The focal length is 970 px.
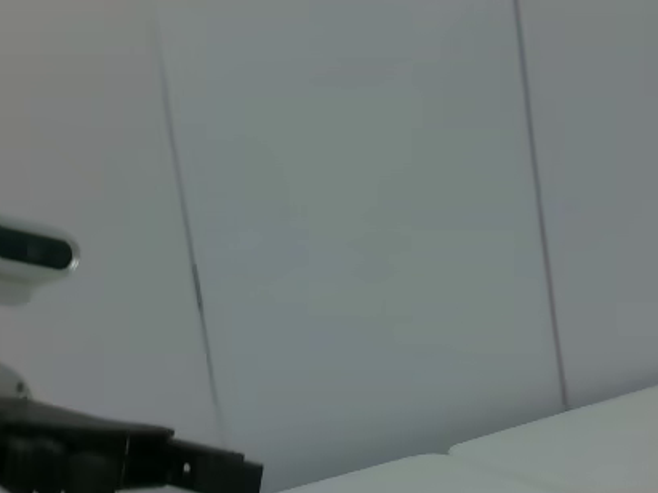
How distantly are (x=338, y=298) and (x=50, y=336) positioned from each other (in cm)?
28.4

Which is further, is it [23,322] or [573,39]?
[573,39]

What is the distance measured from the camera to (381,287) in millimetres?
1000

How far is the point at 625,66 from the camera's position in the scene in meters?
1.107

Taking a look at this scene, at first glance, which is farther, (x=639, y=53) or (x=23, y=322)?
(x=639, y=53)

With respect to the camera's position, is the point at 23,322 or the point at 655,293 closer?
the point at 23,322

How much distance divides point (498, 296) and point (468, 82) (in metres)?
0.231

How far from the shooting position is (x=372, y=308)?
0.996 meters

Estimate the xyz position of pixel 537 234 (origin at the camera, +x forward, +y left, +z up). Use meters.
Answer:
(1.067, -0.228, 0.013)

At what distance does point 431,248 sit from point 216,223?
23.2 cm

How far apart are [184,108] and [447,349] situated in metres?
0.370

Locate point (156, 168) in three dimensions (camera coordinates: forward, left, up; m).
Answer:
(0.920, 0.164, 0.073)

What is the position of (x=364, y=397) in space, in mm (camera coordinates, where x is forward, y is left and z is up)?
(991, -36, -156)

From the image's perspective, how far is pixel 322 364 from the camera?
0.975 metres

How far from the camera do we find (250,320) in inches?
37.40

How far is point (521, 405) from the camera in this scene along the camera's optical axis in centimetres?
105.8

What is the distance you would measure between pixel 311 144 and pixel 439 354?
0.259 m

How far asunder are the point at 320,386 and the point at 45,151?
1.146 ft

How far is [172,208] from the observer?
92.5 cm

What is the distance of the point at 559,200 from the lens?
3.532ft

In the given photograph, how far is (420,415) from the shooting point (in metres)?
1.014
